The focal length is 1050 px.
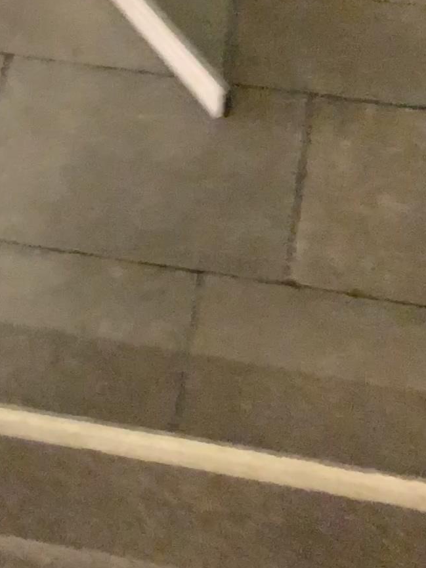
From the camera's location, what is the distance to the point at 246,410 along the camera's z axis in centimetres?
214

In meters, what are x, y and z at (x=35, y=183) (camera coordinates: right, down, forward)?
(-0.41, -0.23, 2.42)

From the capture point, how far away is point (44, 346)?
220cm

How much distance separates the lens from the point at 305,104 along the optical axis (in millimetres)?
2590

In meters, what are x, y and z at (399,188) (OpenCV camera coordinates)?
(0.43, -0.22, 2.47)

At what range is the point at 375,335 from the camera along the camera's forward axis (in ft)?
7.39

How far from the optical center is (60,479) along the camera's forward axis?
189 cm

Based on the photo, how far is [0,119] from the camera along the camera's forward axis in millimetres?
2510

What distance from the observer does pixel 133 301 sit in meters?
2.27

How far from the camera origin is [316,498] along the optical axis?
75.3 inches

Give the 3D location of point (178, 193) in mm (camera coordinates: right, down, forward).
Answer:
(-81, -209, 2420)

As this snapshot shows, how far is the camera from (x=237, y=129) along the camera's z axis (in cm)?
253
